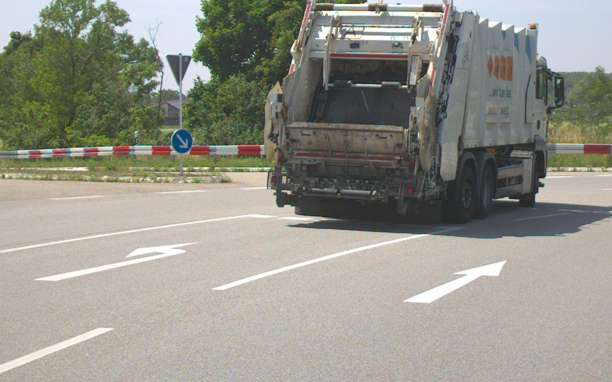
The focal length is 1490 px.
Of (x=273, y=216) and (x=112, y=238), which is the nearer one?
(x=112, y=238)

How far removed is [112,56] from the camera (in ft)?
248

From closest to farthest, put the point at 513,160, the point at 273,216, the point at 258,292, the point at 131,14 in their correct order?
1. the point at 258,292
2. the point at 273,216
3. the point at 513,160
4. the point at 131,14

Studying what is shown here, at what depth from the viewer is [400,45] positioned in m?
22.9

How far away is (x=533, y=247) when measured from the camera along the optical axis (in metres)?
20.0

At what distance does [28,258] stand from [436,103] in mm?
7758

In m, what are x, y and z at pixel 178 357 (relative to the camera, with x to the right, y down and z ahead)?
(-0.86, 1.12, 10.11)

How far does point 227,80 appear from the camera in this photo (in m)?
67.8

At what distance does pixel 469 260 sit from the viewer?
58.6 feet

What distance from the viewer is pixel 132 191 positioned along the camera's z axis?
29932 millimetres

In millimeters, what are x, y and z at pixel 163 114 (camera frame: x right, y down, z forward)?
(-6454, -3440, 67761)

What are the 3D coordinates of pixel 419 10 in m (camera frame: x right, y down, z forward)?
(1.77, -2.80, 23.20)

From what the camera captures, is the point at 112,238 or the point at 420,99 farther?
the point at 420,99

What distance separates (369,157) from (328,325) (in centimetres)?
1042

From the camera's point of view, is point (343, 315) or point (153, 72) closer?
point (343, 315)

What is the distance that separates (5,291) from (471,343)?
15.7ft

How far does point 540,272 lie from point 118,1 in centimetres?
6123

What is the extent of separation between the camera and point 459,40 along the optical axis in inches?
909

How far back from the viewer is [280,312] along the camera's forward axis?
12.6 m

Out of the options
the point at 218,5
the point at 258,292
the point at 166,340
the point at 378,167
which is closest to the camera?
the point at 166,340

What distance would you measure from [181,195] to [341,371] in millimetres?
19572

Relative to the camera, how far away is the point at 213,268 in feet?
53.1

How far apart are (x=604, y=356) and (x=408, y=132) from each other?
38.1ft
